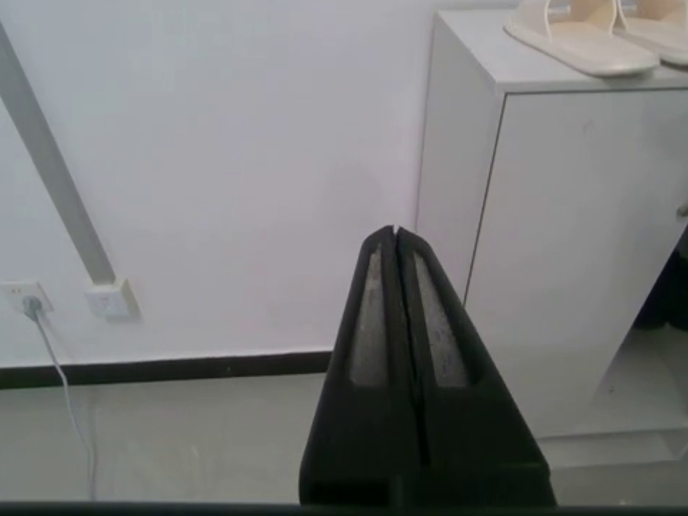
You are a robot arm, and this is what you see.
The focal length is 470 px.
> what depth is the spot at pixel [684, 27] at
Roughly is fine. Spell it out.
forty-one centimetres
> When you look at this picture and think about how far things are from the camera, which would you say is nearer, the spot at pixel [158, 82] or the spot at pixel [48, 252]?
the spot at pixel [158, 82]
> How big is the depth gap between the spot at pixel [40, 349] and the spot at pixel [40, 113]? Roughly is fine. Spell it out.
twenty-five centimetres
